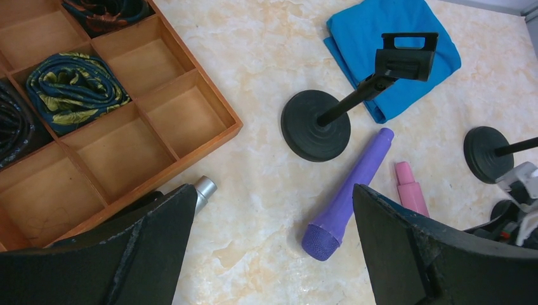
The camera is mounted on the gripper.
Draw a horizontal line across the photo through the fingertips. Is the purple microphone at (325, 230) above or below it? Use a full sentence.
In the photo, the purple microphone at (325, 230) is below the fingertips.
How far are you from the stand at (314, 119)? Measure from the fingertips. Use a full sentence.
The stand at (314, 119) lies roughly 0.272 m from the fingertips.
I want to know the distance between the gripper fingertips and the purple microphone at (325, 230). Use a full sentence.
The straight-line distance between the gripper tips and the purple microphone at (325, 230) is 0.221 m.
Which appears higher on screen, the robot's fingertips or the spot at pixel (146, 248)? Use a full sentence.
In the frame, the robot's fingertips appear higher than the spot at pixel (146, 248).
